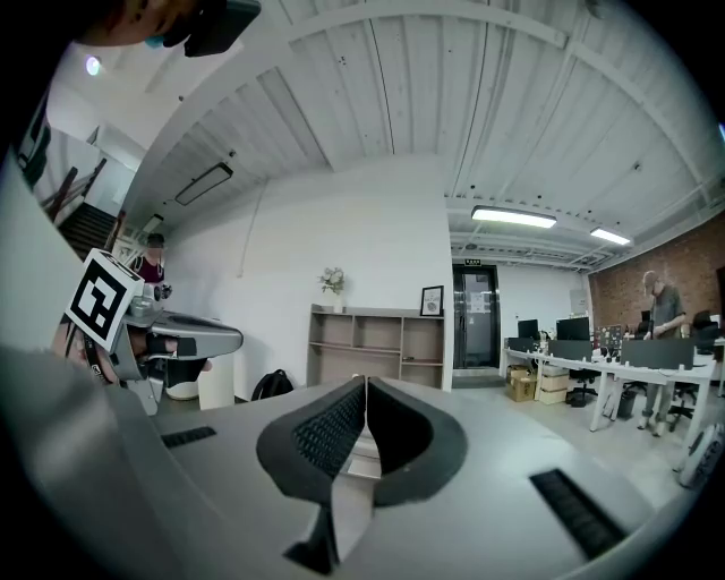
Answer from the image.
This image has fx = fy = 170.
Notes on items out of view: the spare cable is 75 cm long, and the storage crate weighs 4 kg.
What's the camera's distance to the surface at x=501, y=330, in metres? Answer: 3.13 meters
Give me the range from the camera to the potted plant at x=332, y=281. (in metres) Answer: 1.15 meters
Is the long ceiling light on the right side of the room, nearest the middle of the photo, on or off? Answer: That ceiling light is on.
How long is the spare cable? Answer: The spare cable is 75 cm long.
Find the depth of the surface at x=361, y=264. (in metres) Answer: 1.29 meters
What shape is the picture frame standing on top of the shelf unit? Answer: An upright rectangle
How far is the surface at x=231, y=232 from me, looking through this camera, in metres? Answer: 1.72 meters
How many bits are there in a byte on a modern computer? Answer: Eight bits
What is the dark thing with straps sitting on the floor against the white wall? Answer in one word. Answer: Backpack
